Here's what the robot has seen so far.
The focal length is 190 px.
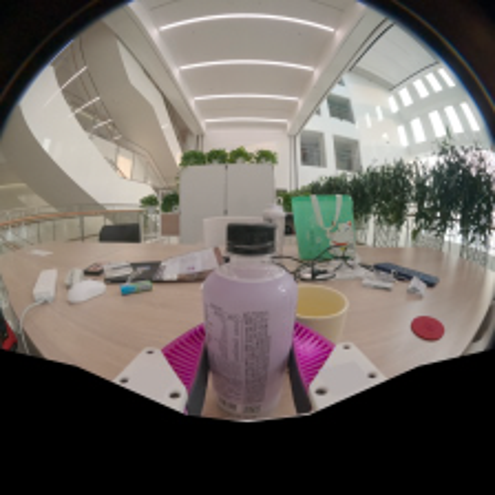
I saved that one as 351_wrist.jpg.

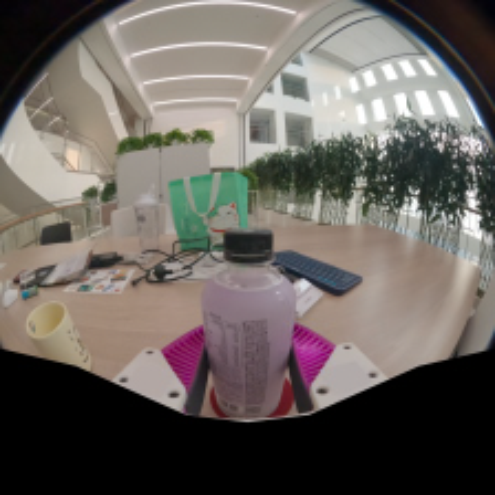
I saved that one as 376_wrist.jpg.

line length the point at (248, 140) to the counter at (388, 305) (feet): 24.3
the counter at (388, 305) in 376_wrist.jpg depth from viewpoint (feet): 0.9
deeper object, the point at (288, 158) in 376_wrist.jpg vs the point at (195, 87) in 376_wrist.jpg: point at (195, 87) in 376_wrist.jpg
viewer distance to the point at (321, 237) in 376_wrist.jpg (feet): 2.7
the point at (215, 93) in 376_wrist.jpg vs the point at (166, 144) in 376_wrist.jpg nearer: point at (166, 144) in 376_wrist.jpg
